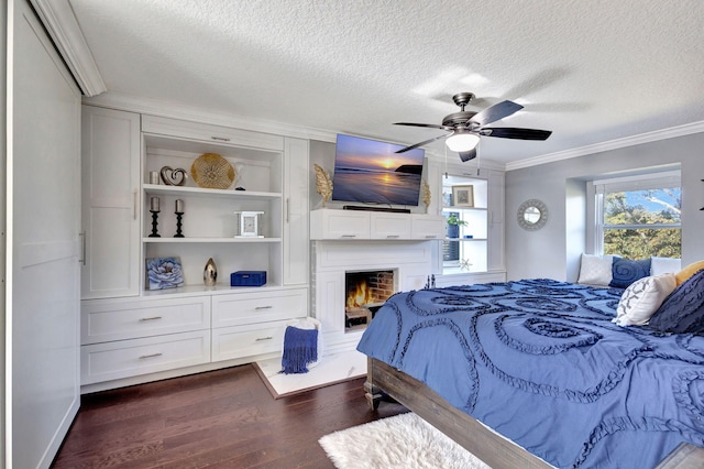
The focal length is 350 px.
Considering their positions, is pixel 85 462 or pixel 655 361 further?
pixel 85 462

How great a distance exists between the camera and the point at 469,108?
10.2 feet

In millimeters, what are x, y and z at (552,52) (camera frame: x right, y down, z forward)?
(1253, -1137, 2184)

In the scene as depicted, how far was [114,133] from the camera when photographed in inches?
113

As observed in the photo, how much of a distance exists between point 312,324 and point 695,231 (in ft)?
12.8

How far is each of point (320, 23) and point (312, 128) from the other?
1812mm

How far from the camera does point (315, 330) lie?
129 inches

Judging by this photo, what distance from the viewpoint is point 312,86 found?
2721mm

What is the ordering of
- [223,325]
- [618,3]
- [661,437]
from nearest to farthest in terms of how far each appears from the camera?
[661,437]
[618,3]
[223,325]

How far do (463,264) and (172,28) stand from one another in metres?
4.57

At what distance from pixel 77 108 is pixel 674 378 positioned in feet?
11.5

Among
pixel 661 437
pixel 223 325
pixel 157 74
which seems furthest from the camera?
pixel 223 325

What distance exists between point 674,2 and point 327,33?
175cm

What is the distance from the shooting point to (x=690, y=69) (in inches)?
94.1

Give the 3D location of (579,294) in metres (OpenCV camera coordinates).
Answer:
(1.70, 0.45, 2.62)

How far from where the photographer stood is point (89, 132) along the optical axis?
109 inches

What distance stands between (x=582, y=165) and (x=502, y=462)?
408cm

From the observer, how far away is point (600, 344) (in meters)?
1.42

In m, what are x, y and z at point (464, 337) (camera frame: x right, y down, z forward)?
(0.58, 0.53, 1.81)

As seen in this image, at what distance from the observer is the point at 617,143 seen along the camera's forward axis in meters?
4.05

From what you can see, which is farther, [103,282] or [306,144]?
[306,144]

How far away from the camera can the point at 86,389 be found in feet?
8.96

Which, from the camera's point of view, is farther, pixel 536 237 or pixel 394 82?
pixel 536 237
